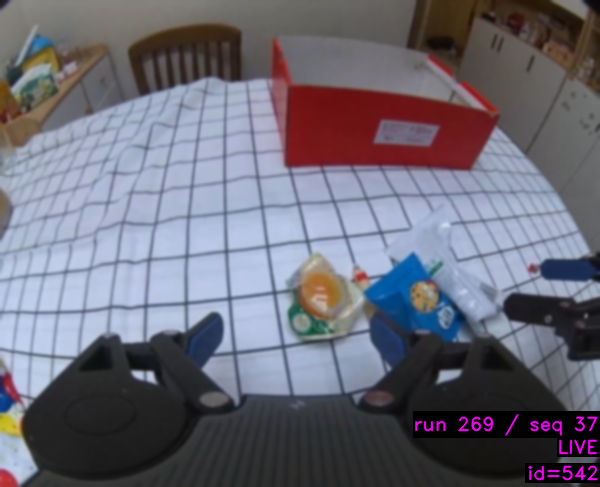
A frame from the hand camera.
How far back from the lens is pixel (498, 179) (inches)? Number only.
13.7
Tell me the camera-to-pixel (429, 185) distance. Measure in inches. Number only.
12.7
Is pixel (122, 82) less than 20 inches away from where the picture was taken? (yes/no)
no
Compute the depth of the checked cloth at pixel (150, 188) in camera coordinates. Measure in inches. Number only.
11.6
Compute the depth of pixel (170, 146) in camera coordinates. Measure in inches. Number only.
13.4
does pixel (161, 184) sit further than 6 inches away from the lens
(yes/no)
yes
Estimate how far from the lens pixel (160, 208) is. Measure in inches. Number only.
10.9
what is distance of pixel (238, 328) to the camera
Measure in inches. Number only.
8.5
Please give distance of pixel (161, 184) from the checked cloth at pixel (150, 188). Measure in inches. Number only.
0.6
